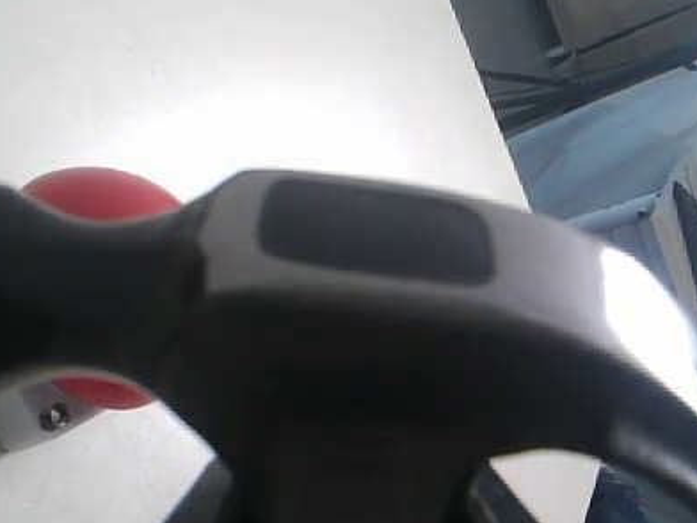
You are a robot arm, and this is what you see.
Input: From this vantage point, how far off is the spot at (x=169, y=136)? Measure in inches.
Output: 17.5 in
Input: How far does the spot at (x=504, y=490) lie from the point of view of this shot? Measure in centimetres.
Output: 10.4 cm
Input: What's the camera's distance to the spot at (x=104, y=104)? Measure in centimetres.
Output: 41.0 cm
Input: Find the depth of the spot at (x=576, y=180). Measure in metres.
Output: 2.411 m
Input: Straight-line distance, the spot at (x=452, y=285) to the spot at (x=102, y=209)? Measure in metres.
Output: 0.247 m
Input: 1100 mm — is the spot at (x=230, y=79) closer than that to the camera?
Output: Yes
